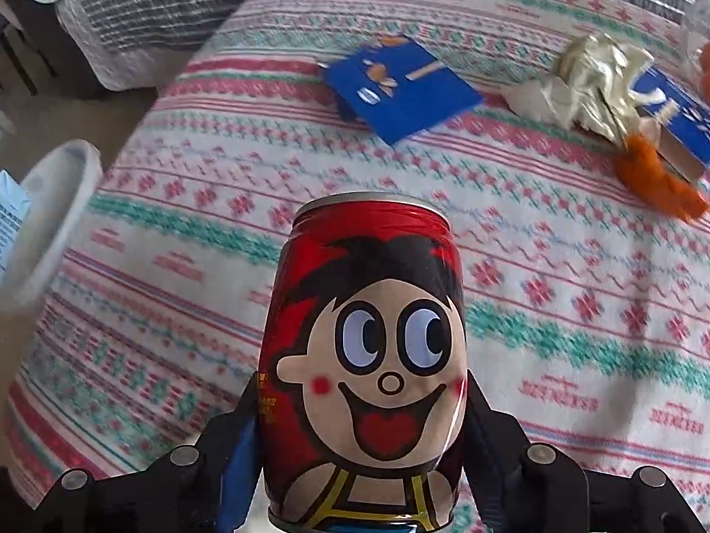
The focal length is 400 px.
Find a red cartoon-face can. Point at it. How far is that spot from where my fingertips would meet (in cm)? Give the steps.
Where the fingertips would meet: pixel (366, 388), depth ~ 12.9 cm
Red cartoon-face can: pixel (362, 371), depth ~ 8.6 cm
Ahead = object depth - fingertip depth = 8.6 - 12.9 = -4.3 cm
Right of the fingertips ~ -0.1 cm
Down from the fingertips ~ -1.6 cm
Straight-line distance = sqrt(ahead**2 + right**2 + down**2) = sqrt((-4.3)**2 + (-0.1)**2 + (-1.6)**2) = 4.6 cm
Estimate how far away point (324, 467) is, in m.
0.079
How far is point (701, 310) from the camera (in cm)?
16.1
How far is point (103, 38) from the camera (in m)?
0.550
